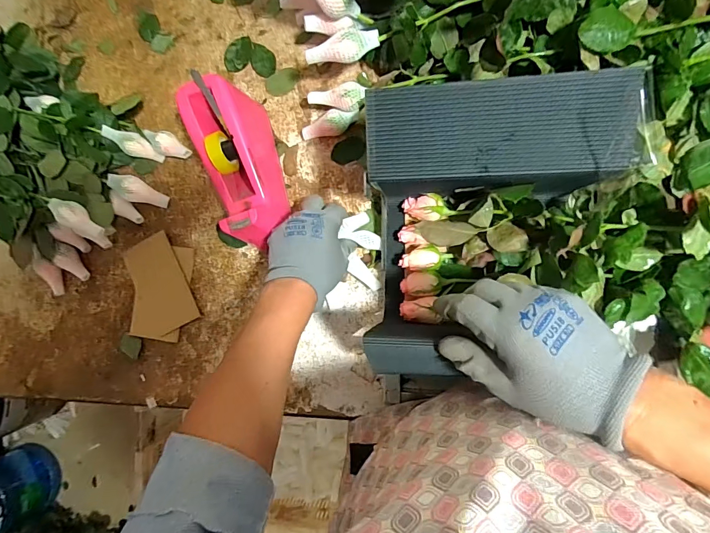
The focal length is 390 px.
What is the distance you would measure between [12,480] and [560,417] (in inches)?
69.49

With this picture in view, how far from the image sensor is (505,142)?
1.050 feet

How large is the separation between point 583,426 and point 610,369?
0.135 ft

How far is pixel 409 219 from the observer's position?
0.49 m

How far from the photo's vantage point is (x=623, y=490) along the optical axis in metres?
0.21

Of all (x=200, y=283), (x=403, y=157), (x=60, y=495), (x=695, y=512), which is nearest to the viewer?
(x=695, y=512)

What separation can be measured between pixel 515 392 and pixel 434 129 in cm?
21.8

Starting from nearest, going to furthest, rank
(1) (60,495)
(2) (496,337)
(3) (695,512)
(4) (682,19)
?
(3) (695,512) → (2) (496,337) → (4) (682,19) → (1) (60,495)

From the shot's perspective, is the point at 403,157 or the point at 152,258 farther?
the point at 152,258

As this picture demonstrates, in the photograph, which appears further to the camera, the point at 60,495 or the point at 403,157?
the point at 60,495

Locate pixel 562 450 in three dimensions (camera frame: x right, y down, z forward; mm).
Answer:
(131, 116, 246)

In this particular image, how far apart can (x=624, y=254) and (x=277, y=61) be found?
0.49 m

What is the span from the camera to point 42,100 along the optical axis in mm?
537

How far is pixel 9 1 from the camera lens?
0.63 m

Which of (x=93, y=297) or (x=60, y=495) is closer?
(x=93, y=297)

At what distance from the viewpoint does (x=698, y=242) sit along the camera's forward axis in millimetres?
363

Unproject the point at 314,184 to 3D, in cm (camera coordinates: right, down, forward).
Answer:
(-5.5, -11.2, 53.4)

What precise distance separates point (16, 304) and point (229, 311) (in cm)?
36.4

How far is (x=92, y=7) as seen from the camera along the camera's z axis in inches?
23.65

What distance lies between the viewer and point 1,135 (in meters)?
0.54

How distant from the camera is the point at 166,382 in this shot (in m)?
0.56

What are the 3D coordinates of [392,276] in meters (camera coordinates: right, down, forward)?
(0.047, 0.012, 0.494)

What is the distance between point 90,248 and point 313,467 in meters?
0.84
